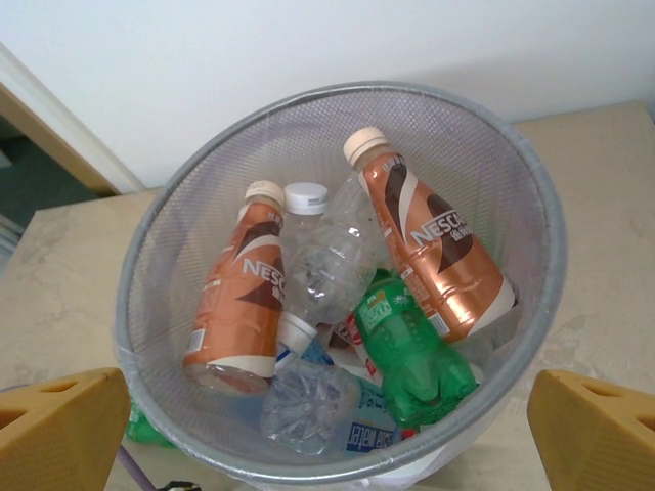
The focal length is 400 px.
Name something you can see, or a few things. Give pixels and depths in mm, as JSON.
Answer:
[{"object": "green bottle", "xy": [409, 353], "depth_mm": 271}]

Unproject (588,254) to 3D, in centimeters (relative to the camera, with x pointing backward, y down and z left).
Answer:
(-46.2, 1.3, -30.5)

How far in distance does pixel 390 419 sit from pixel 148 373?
0.154m

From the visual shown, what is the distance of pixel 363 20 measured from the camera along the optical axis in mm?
502

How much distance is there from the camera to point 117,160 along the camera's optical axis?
29.76 inches

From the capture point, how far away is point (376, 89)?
0.293 m

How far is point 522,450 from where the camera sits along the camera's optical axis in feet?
1.251

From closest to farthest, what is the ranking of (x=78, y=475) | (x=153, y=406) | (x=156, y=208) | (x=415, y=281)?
1. (x=78, y=475)
2. (x=153, y=406)
3. (x=415, y=281)
4. (x=156, y=208)

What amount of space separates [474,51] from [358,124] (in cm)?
30.8

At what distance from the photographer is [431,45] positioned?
52.2 centimetres

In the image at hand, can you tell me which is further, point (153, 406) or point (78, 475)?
point (153, 406)

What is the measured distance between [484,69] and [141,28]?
0.463 m

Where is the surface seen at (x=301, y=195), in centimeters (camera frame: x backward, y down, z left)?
(-34.0, -4.0, 2.0)

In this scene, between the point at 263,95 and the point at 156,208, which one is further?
the point at 263,95

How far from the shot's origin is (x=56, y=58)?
581mm

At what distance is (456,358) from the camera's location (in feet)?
0.864

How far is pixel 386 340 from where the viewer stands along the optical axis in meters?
0.290

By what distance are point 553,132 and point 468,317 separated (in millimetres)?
460
